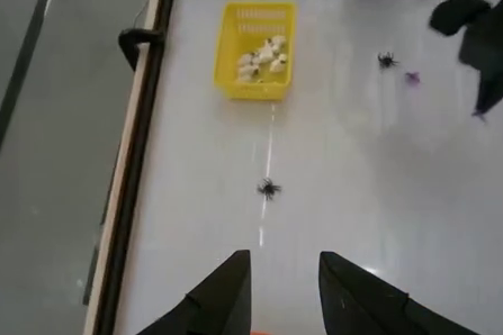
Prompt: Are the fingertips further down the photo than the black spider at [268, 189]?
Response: Yes.

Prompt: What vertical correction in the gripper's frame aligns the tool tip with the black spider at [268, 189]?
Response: 0.104 m down.

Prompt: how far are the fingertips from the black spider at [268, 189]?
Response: About 0.417 m.

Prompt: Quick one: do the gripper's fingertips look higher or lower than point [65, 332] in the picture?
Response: Higher.

